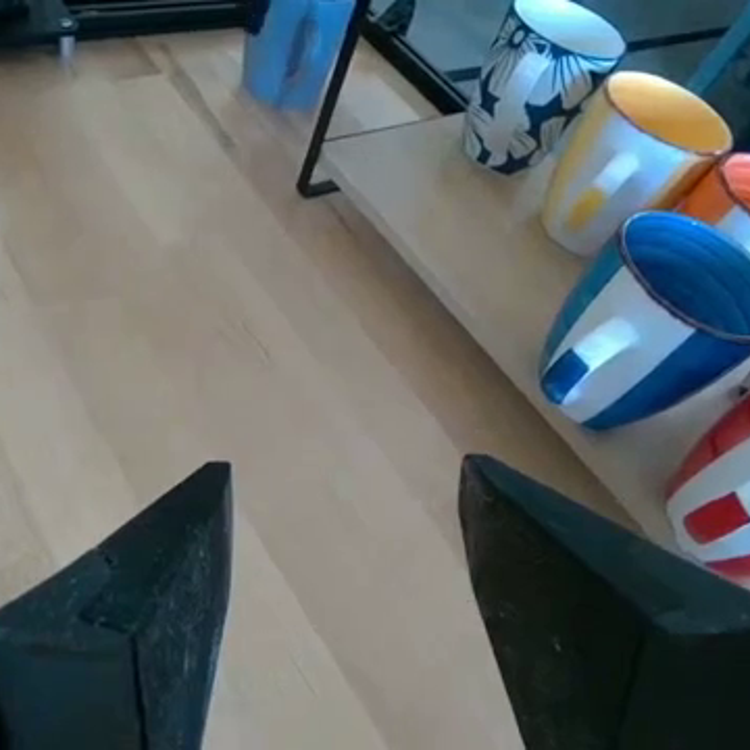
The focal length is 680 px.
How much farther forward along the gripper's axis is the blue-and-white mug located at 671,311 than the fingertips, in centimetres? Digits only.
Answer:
20.2
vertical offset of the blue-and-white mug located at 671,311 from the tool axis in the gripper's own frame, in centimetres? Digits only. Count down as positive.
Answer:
+2.4
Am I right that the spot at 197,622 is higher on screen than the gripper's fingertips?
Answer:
No
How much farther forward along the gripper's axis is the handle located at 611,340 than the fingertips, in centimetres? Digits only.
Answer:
21.0
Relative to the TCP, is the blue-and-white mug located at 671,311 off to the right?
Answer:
Yes
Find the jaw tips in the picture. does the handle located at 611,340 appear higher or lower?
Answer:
Higher
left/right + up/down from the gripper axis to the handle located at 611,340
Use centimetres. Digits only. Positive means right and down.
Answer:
[+14.3, +4.1]
